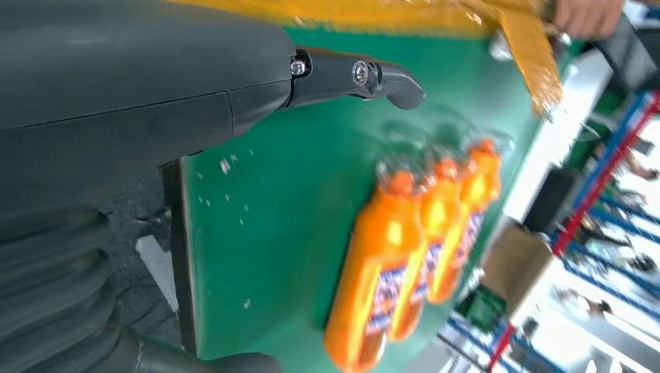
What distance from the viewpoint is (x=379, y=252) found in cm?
34.2

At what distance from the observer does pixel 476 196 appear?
464mm

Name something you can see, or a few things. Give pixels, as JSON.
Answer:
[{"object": "orange bottles", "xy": [389, 279]}]

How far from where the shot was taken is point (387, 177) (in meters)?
0.340
